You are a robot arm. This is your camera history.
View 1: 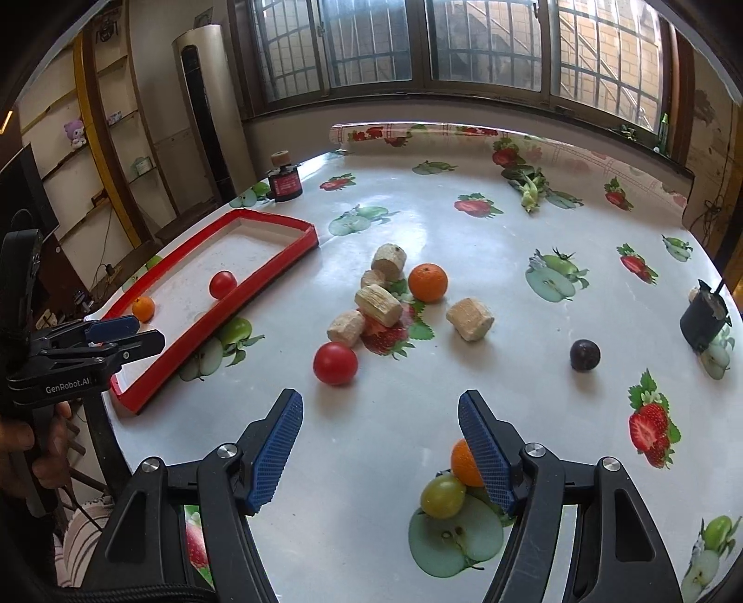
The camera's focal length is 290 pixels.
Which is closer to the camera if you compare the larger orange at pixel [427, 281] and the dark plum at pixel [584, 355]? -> dark plum
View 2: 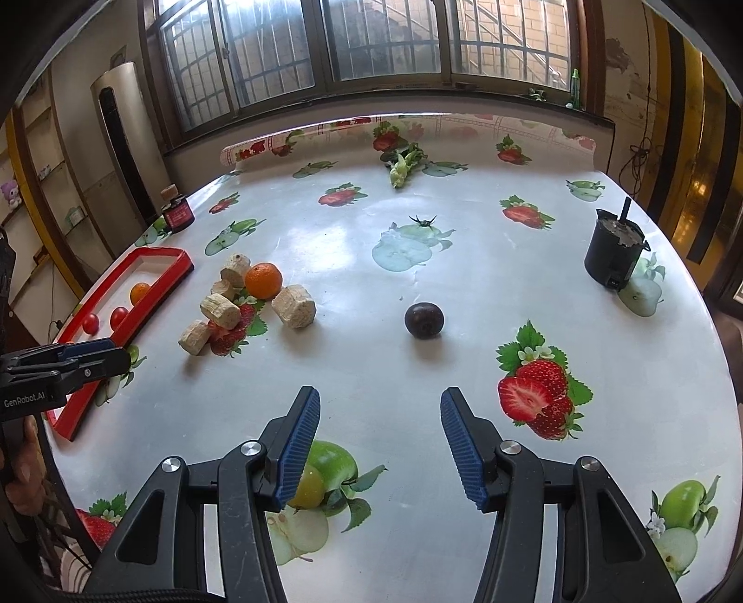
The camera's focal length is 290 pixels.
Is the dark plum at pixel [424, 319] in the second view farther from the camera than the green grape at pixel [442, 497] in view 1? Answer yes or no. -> Yes.
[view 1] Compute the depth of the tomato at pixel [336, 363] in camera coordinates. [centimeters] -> 20.0
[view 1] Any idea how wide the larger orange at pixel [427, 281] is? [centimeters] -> 3.7
